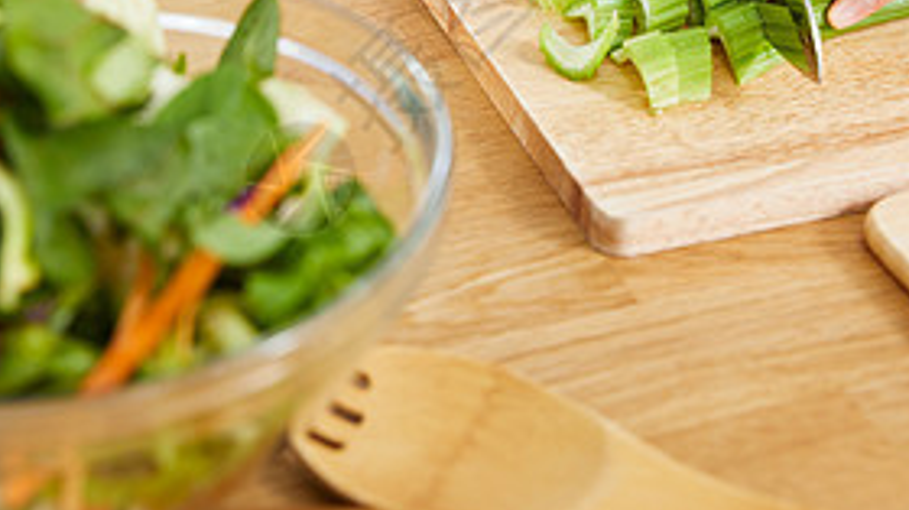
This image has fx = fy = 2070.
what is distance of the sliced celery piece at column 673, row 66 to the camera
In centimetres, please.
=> 100.6
